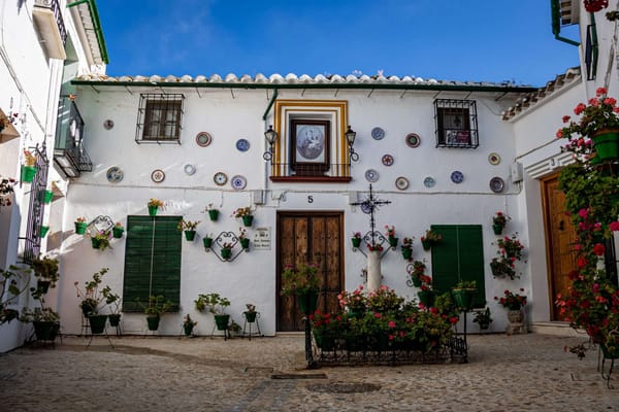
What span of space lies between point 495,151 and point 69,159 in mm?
7822

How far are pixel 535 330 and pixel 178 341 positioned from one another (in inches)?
248

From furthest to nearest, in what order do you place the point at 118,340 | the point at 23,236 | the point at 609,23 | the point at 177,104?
the point at 177,104, the point at 118,340, the point at 23,236, the point at 609,23

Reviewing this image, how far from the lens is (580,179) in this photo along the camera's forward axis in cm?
470

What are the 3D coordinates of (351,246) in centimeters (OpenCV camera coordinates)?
(78, 76, 1010)

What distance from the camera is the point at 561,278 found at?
9.86 metres

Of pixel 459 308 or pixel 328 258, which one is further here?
pixel 328 258

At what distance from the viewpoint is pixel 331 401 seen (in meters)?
4.28

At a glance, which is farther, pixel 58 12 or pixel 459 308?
pixel 58 12

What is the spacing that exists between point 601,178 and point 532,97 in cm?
566

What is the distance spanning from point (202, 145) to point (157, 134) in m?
0.92

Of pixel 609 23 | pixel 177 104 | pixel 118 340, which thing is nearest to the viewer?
pixel 609 23

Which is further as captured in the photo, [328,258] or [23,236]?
[328,258]

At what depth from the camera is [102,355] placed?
6898mm

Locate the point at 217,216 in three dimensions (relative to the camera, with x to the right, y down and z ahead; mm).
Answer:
(-1706, 200, 10008)

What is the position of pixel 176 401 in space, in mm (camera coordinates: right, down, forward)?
(-1043, 1539, 4262)

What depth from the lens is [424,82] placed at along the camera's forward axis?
416 inches

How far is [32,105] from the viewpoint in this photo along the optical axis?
7305 mm

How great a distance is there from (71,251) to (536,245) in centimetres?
858

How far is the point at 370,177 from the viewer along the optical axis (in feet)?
34.0

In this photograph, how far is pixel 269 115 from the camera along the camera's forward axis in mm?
10492

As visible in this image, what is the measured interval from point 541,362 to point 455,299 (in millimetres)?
1156

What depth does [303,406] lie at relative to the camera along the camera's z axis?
410 centimetres
